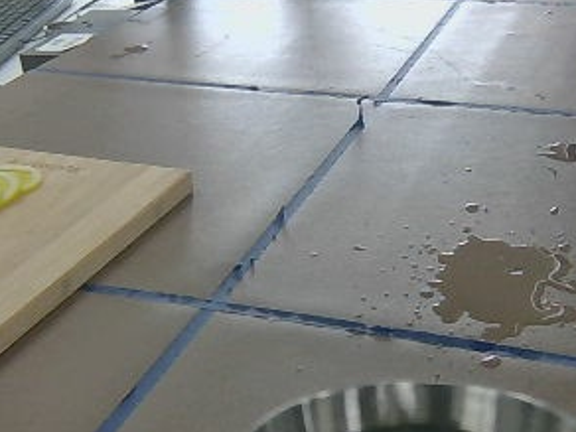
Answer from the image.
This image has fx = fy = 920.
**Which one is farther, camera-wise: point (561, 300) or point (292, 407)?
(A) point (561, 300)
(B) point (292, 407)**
(A)

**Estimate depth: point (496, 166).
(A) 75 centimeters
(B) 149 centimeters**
(A)

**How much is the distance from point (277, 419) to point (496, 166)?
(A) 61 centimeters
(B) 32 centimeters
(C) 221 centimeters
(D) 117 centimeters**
(A)

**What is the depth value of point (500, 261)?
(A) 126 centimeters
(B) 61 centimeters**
(B)

